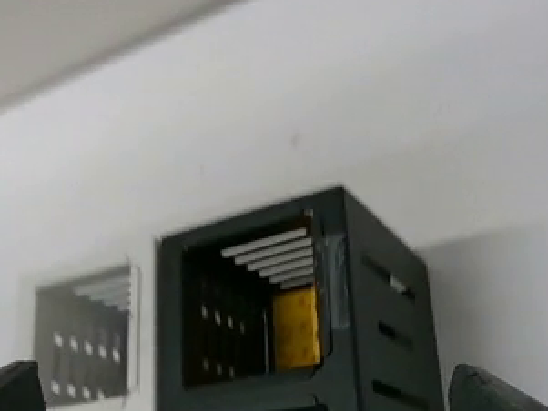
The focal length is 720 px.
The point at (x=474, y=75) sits 0.474m from the camera.
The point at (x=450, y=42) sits 0.492m from the camera.
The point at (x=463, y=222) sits 0.440m from the camera.
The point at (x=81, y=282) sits 0.415m from the camera.
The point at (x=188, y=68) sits 0.612m from the camera.
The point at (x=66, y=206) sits 0.628m from the camera.
